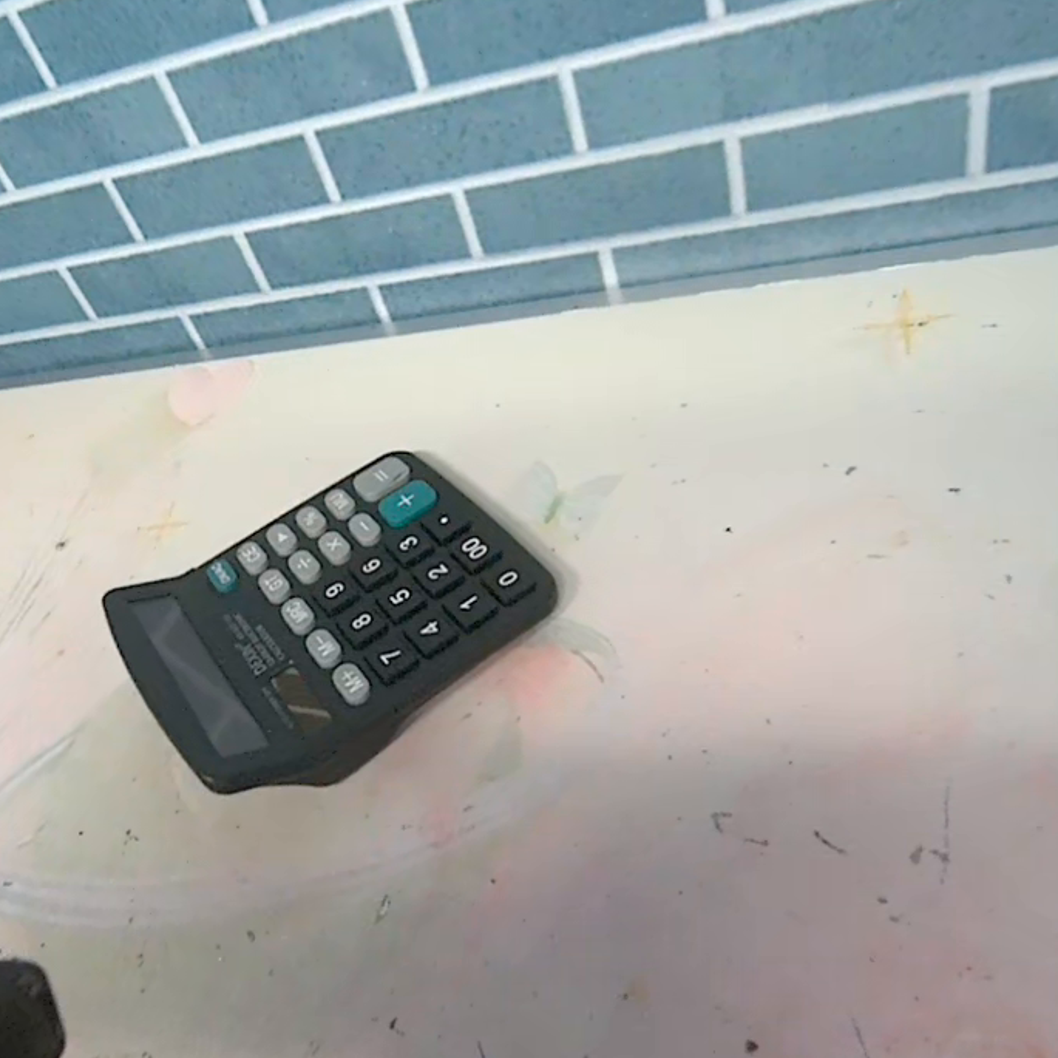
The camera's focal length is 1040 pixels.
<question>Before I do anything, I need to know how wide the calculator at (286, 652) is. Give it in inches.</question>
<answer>5.7</answer>
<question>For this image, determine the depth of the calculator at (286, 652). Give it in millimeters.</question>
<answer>379</answer>
